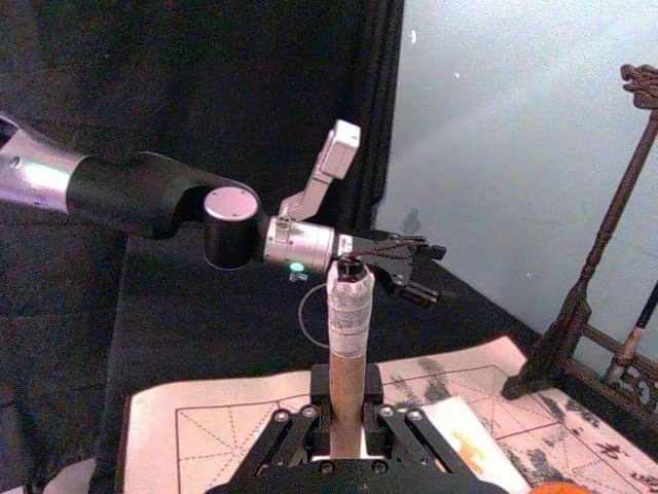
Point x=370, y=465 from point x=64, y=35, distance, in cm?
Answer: 87.6 cm
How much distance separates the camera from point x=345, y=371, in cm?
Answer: 14.6 cm
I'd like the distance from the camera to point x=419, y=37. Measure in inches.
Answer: 35.7 in
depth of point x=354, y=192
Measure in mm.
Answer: 1065 mm
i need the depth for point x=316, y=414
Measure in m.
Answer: 0.146 m
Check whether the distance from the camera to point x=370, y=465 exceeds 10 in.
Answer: No
